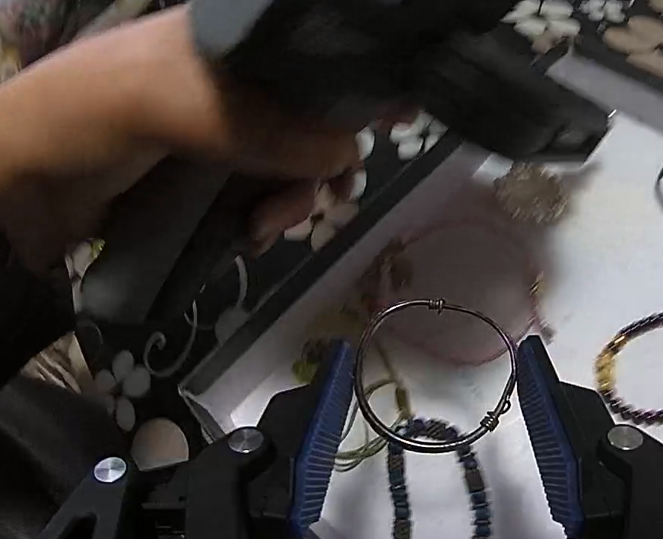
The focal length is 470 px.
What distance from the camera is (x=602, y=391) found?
166mm

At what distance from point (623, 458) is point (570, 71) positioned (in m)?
0.270

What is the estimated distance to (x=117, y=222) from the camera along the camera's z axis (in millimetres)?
143

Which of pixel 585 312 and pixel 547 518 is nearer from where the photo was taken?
pixel 547 518

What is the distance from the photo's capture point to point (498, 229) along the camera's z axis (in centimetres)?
22.2

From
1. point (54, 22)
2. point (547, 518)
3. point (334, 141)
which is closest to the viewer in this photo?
point (334, 141)

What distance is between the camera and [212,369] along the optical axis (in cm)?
18.7

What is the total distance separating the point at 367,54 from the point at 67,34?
114.2cm

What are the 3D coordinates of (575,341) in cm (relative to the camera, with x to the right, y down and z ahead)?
(10.4, 3.3, 18.2)

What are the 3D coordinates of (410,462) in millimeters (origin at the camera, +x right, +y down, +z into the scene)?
(29, 78, 176)

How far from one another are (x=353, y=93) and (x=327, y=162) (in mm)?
26

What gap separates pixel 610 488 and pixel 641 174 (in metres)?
0.219

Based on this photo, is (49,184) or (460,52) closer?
(460,52)

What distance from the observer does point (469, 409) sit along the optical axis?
0.594 ft

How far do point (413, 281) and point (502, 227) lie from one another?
0.053 meters

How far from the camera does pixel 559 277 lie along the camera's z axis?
0.199 meters

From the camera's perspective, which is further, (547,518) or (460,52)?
(547,518)

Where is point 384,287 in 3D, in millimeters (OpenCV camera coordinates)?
(25, 9, 219)

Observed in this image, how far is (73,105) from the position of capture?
0.107 m

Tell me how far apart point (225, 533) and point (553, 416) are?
0.065m

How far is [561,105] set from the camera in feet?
0.297

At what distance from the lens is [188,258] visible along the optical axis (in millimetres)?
144

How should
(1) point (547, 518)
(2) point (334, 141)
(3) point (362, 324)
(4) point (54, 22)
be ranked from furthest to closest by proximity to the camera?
(4) point (54, 22) → (3) point (362, 324) → (1) point (547, 518) → (2) point (334, 141)
